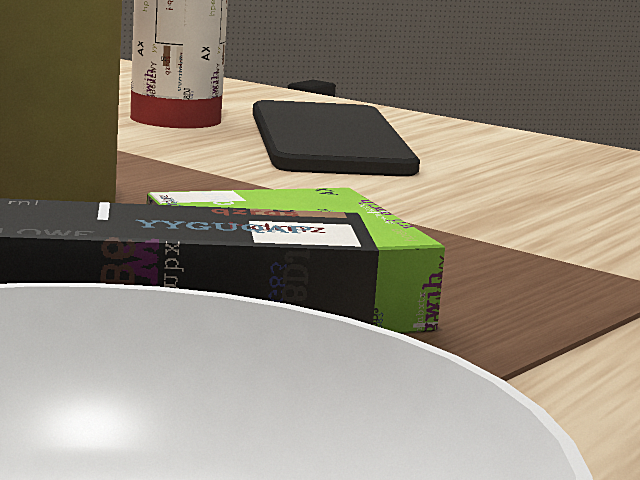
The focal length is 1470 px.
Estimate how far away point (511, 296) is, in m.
0.496
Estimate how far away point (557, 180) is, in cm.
68.8
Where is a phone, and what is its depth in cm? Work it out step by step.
Position in the image: (332, 139)
Endpoints: (260, 134), (404, 141)
Span in pixels = √((404 − 260)² + (141 − 134)²) = 144 px
True span ≈ 7.0 cm
Distance = focal length × true span / span in pixels = 1470 × 7.0 / 144 = 71.5 cm
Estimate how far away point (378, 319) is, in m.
0.445
